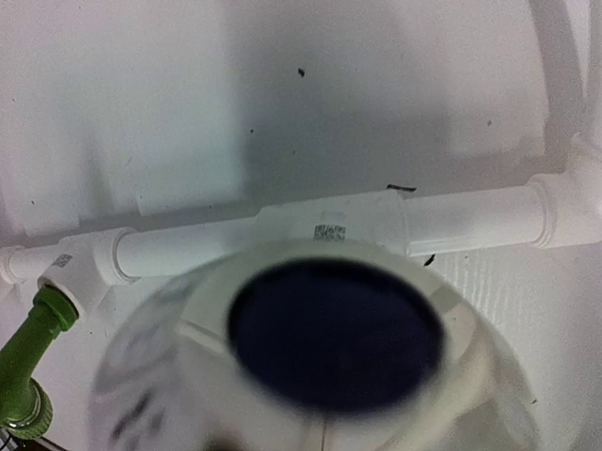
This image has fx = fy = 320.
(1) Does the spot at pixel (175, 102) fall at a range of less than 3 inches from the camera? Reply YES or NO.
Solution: NO
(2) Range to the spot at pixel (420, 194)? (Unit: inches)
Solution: Looks like 5.7 inches.
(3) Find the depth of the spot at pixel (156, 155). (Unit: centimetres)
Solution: 17.3 centimetres from the camera.
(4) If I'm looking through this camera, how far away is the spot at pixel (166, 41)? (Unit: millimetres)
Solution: 156 millimetres.
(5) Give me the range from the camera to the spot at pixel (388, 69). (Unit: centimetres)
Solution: 13.5 centimetres, roughly.
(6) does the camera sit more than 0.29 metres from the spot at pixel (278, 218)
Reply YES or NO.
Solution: NO
